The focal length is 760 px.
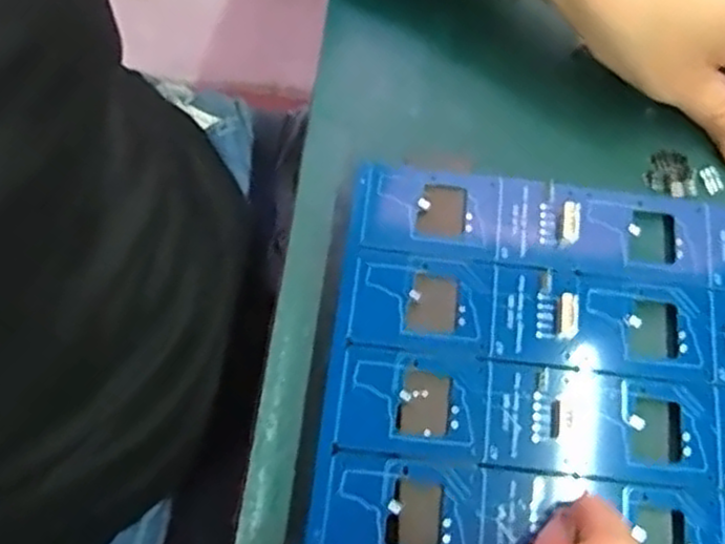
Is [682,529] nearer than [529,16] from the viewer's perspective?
Yes

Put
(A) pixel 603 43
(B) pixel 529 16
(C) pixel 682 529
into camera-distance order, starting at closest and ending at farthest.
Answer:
(C) pixel 682 529
(A) pixel 603 43
(B) pixel 529 16

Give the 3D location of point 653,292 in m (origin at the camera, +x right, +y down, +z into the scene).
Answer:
(0.119, 0.008, 0.306)

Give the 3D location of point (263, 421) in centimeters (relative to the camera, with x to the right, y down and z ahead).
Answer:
(-3.9, 6.0, 30.7)

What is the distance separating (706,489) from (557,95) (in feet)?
0.619

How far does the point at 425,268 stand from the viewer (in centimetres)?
30.6

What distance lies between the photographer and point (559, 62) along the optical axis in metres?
0.368

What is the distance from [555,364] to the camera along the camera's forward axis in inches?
11.55

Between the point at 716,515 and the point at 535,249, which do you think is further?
the point at 535,249

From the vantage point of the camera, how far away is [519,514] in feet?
0.896

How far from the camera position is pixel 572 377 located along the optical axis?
292mm

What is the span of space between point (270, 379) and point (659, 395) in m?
0.154

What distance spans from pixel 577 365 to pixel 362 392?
0.084m

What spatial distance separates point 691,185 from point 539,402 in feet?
0.407

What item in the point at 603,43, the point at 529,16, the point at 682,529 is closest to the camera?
the point at 682,529

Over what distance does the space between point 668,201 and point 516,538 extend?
15.7 centimetres

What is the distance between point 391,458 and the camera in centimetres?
27.9

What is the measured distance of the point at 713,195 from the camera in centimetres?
32.6

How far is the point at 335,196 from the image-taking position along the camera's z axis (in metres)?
0.339

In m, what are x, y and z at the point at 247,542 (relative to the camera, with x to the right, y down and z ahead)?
(-0.043, 0.102, 0.289)

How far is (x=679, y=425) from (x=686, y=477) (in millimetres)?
19

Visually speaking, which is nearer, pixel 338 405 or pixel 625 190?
pixel 338 405

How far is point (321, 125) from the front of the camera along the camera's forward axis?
348mm
